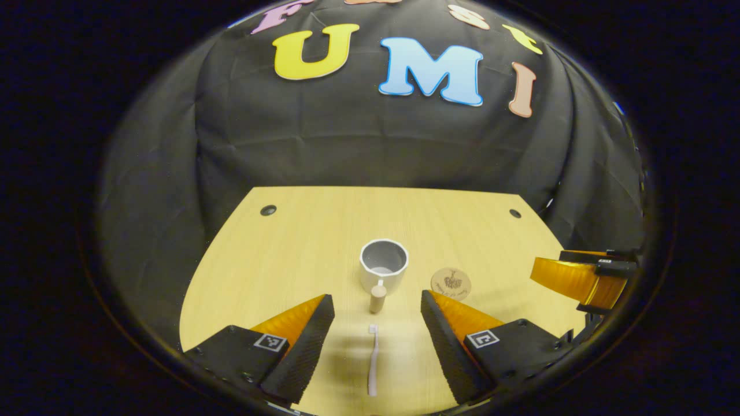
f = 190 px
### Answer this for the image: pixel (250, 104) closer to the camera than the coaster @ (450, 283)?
No.

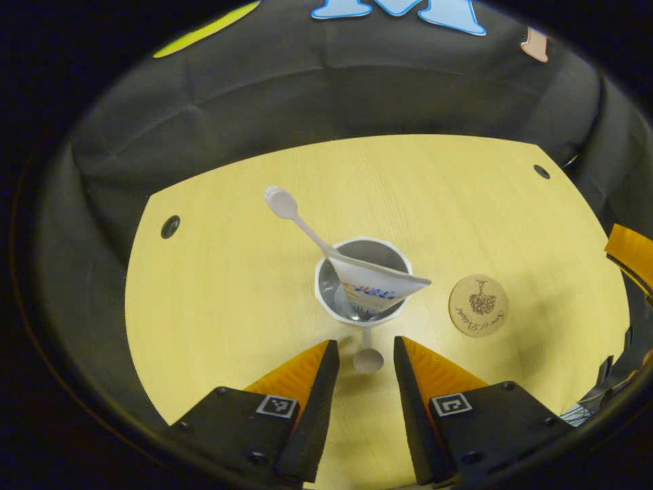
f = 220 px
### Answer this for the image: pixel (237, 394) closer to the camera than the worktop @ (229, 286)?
Yes.

